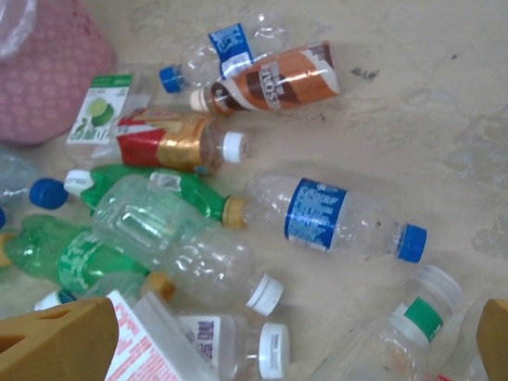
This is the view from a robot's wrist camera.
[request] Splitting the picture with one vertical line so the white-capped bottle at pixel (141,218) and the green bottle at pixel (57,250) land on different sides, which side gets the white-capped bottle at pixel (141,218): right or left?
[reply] right
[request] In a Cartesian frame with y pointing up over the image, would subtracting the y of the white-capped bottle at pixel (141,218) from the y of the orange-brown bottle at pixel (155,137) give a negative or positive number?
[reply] positive
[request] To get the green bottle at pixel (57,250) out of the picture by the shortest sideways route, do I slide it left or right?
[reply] left
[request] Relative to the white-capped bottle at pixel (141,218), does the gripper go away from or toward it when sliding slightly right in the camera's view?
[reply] away from
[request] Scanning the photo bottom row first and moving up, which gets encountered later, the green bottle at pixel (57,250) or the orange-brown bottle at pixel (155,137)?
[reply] the orange-brown bottle
